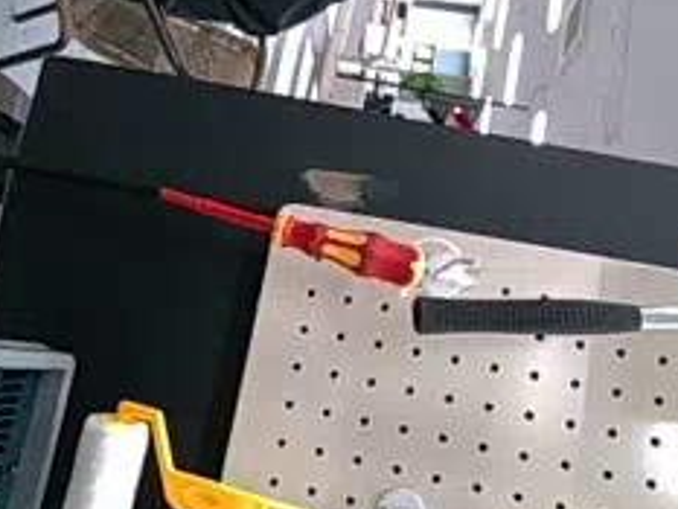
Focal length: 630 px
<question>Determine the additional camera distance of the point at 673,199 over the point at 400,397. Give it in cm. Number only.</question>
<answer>7.6</answer>
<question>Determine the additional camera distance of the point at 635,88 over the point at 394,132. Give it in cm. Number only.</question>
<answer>279.9</answer>
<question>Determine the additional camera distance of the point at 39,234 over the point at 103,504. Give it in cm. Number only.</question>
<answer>16.3</answer>
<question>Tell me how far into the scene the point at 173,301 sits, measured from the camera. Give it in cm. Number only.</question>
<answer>52.4</answer>
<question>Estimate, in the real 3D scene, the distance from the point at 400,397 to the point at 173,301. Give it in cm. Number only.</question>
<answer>20.2</answer>
